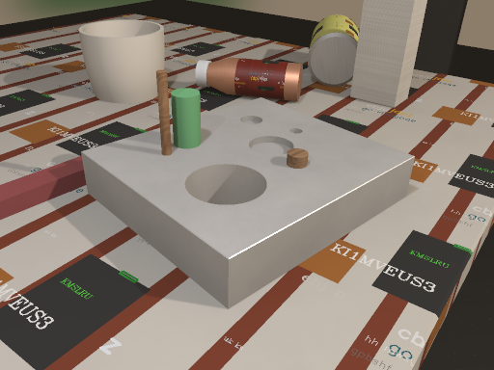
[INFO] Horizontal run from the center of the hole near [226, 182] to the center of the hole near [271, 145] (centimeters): 7
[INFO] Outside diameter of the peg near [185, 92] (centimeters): 2
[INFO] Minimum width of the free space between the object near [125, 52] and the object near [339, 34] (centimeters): 17
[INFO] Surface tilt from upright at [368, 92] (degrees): 0
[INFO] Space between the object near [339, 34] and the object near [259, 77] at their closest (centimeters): 4
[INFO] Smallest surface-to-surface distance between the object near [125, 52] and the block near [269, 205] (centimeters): 14
